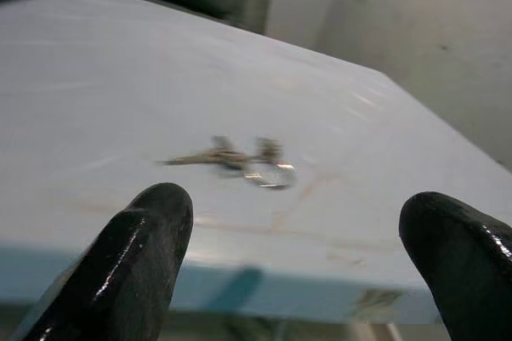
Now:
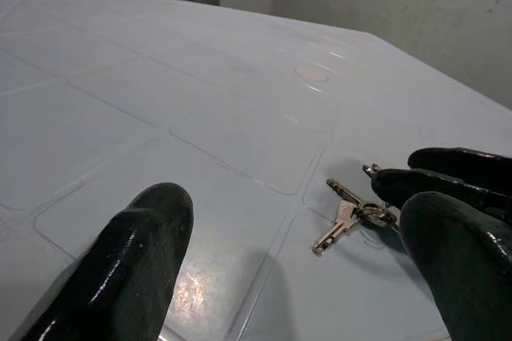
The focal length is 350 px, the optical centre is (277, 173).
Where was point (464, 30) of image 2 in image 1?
[474, 81]
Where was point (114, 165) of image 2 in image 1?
[95, 102]
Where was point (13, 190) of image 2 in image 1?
[24, 98]
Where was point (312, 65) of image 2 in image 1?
[301, 82]
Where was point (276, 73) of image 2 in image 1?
[262, 80]
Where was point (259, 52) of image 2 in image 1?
[259, 65]
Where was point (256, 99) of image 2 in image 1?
[230, 92]
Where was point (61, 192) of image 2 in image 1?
[53, 106]
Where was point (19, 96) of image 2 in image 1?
[52, 56]
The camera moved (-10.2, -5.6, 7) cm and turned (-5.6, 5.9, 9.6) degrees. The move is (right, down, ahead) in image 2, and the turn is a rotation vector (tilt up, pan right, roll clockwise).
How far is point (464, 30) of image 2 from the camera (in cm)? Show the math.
Match in image 1: (474, 81)
Lens distortion: small
With the camera's turn undone = (474, 81) rotated by (5.6, -5.9, -9.6) degrees = (415, 20)
Shift in x = 415 - 464 = -49 px
Pixels from centre = 415 - 277 = 138 px
Depth = (focal length × move right - pixels from centre × move ahead) / shift = (350 × (-10.2) - 138 × 7) / (-49) = (-3570 - 966) / (-49) = -4536 / (-49) = 92.6 cm
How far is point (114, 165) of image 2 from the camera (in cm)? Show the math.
Match in image 1: (95, 102)
Lens distortion: small
With the camera's turn undone = (95, 102) rotated by (5.6, -5.9, -9.6) degrees = (28, 98)
Shift in x = 28 - 114 = -86 px
Pixels from centre = 28 - 277 = -249 px
Depth = (focal length × move right - pixels from centre × move ahead) / shift = (350 × (-10.2) - (-249) × 7) / (-86) = (-3570 - (-1743)) / (-86) = -1827 / (-86) = 21.2 cm
